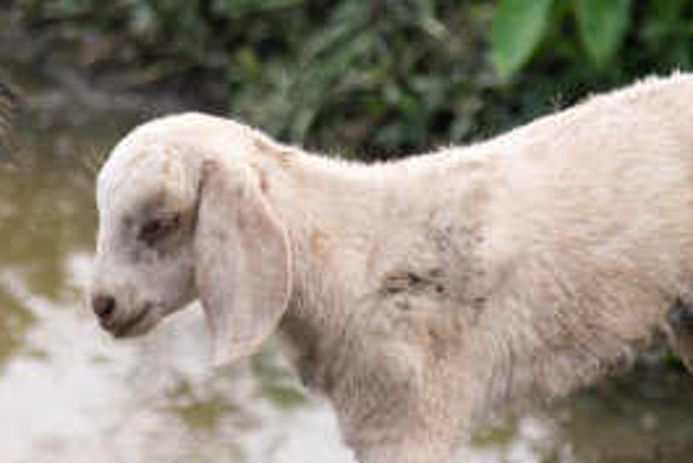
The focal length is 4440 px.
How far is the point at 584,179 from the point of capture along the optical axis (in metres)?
7.62

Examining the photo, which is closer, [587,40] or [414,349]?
[414,349]

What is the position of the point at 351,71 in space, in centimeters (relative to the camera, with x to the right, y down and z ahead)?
(2, -53, 1476)

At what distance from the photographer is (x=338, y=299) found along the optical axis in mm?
7205

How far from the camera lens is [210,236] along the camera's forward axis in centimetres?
697

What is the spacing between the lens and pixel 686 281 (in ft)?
25.8

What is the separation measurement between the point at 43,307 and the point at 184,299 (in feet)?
18.2

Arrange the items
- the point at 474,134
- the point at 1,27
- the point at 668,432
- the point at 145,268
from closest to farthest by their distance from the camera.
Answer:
the point at 145,268, the point at 668,432, the point at 474,134, the point at 1,27

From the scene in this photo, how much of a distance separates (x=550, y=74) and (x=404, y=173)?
21.9 ft

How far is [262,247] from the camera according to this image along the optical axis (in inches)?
273

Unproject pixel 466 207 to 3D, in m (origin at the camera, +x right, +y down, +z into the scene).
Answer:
(0.20, -0.04, 7.42)

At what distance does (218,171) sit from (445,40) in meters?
7.58

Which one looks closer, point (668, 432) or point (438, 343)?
point (438, 343)

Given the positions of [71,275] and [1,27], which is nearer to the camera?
[71,275]

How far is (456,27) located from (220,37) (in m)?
1.55

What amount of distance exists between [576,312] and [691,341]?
927 mm

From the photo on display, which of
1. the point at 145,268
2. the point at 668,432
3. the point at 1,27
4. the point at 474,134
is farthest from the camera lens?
the point at 1,27

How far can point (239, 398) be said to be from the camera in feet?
38.9

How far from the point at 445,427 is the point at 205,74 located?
872cm

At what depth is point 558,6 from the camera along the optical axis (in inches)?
525

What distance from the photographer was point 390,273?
23.9 ft

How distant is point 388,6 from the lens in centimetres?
1495

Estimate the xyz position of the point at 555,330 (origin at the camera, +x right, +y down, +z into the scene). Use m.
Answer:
(0.36, 0.17, 7.55)
